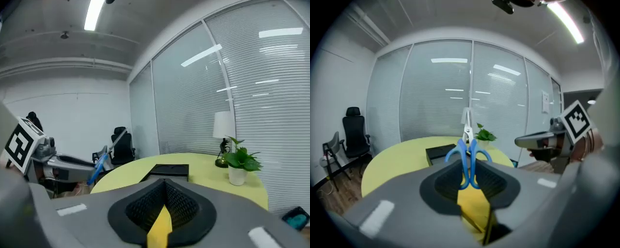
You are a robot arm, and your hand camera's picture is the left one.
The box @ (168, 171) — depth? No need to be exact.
0.4m

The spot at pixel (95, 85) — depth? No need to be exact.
2.2m

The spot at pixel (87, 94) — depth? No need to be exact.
2.0m

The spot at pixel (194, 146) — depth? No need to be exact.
0.9m

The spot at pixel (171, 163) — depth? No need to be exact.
0.7m

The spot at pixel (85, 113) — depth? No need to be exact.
2.0m

